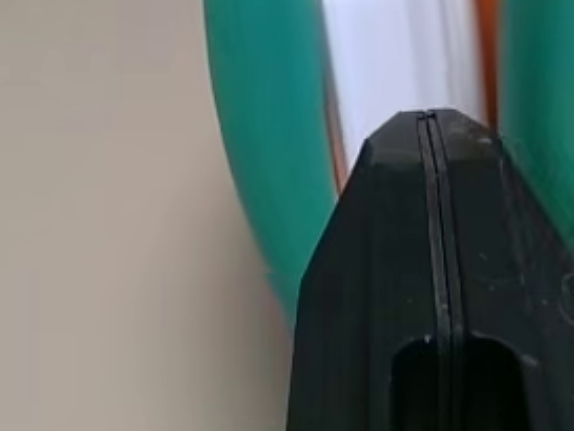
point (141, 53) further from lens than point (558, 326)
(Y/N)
Y.
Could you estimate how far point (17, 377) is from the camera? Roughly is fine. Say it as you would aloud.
Three hundred fourteen millimetres.
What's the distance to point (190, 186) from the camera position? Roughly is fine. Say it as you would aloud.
Three hundred eighty-three millimetres.
